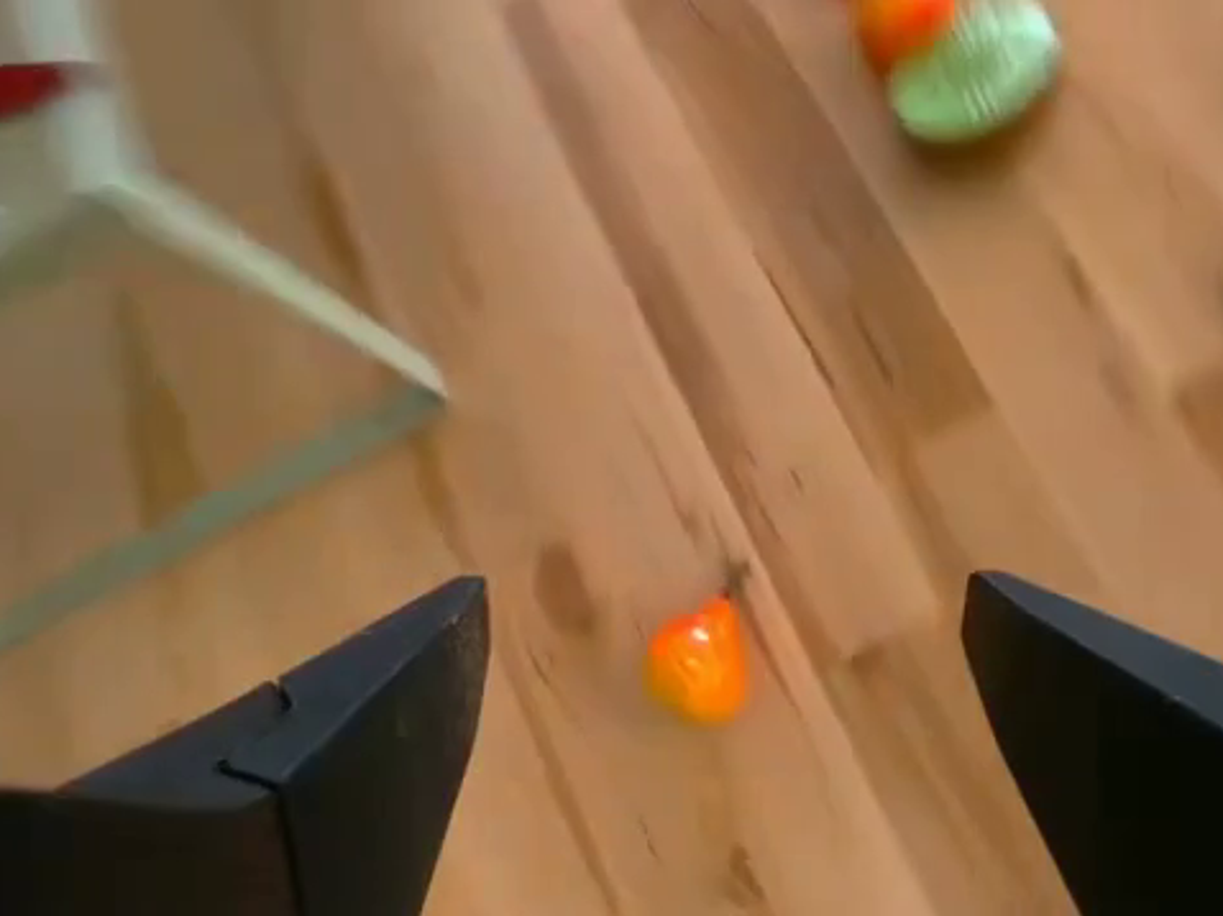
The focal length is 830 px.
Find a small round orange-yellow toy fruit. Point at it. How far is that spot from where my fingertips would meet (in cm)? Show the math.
Where the fingertips would meet: at (743, 601), depth ≈ 10.9 cm
Small round orange-yellow toy fruit: at (694, 653), depth ≈ 24.2 cm
Forward = object depth − fingertip depth = 24.2 − 10.9 = 13.3 cm
Right of the fingertips ≈ -0.1 cm
Down from the fingertips ≈ 3.8 cm
Total distance = √(forward² + right² + down²) = √(13.3² + (-0.1)² + 3.8²) = 13.8 cm
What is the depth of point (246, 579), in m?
0.309
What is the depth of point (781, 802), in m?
0.253
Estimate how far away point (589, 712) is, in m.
0.271
